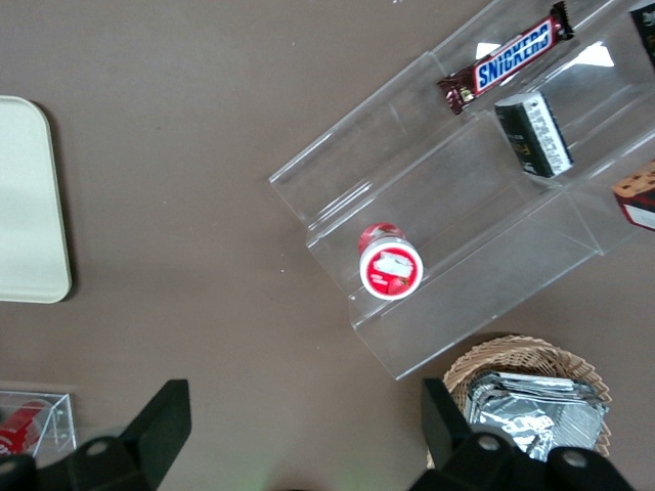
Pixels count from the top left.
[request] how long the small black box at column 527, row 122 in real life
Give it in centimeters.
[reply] 8.0 cm
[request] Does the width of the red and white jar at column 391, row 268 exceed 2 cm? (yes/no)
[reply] Yes
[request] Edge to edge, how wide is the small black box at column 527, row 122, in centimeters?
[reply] 4.1 cm
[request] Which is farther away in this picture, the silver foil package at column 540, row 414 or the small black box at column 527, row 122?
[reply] The silver foil package
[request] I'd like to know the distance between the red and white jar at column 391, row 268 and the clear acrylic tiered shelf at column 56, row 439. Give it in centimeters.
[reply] 60.8 cm
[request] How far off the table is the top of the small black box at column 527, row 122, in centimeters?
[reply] 14.4 cm
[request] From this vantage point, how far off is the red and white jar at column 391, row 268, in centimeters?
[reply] 34.3 cm
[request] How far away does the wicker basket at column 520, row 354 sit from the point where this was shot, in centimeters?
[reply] 53.5 cm
